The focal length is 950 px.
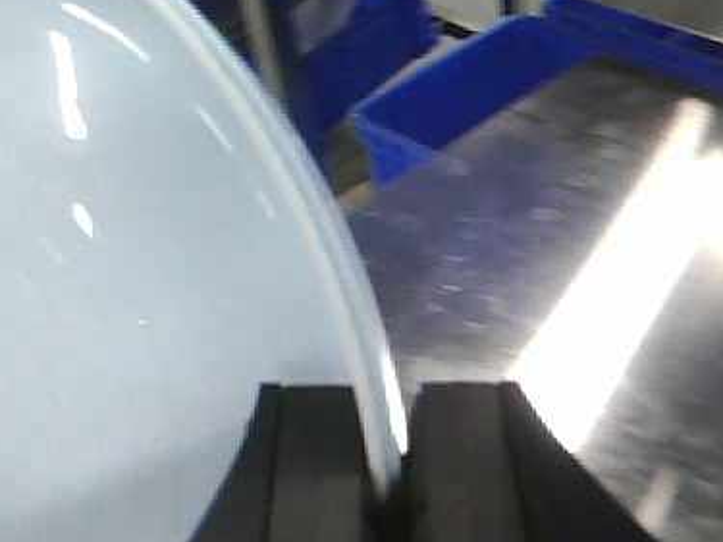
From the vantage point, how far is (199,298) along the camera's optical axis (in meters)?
0.137

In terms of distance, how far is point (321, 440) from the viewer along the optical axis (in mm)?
101

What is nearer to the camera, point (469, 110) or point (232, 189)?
point (232, 189)

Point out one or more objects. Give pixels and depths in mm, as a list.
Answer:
- plate (2,301): 149 mm

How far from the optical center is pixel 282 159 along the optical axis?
0.110 meters

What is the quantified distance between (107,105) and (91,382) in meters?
0.042

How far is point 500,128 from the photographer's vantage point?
0.608 meters

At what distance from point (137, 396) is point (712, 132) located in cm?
51.1

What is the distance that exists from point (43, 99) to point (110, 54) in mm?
15

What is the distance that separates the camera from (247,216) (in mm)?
129

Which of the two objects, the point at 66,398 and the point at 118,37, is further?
the point at 66,398

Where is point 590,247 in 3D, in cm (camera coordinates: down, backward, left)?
(-1.3, -50.9, -12.3)

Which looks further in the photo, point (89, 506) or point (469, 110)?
point (469, 110)

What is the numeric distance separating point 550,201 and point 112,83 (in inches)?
17.17

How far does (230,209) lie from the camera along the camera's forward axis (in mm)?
130

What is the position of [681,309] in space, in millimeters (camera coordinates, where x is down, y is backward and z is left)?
(19, -469, -157)

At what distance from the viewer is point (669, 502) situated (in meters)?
0.391

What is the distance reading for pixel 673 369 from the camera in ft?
1.452
